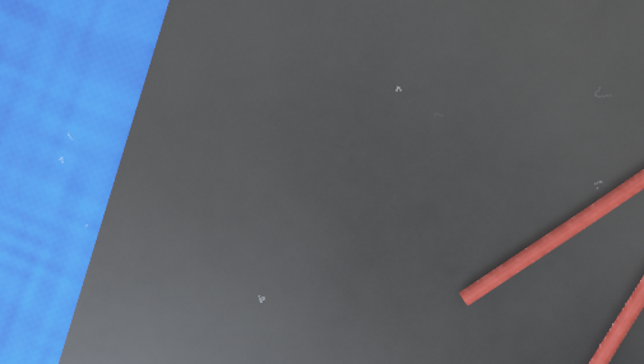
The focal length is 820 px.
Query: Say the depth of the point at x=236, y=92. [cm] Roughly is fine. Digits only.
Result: 26
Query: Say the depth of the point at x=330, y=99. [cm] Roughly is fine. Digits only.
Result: 25
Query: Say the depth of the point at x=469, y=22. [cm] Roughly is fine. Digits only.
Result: 25
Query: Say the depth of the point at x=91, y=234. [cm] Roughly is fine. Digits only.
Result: 27
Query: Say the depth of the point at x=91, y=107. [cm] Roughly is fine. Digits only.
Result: 26
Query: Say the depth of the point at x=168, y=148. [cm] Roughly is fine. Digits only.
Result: 26
